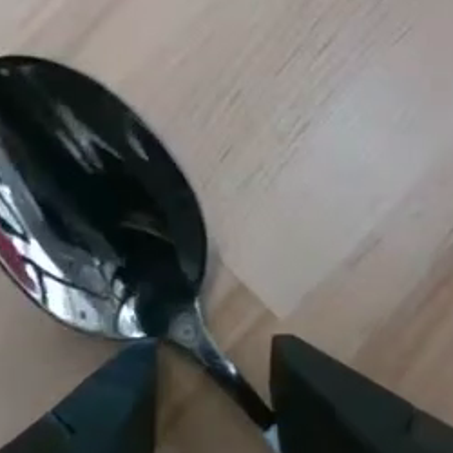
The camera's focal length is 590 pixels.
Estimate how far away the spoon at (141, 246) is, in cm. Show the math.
Actual size ≈ 3.0 cm
Edges: (55, 316), (197, 203)
Size in pixels = sqrt((197 - 55)^2 + (316 - 203)^2) = 181 px
Depth = focal length * actual size / size in pixels = 590 * 3.0 / 181 = 9.8 cm
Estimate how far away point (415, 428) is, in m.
0.069
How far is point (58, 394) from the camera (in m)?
0.108
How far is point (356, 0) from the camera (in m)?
0.111
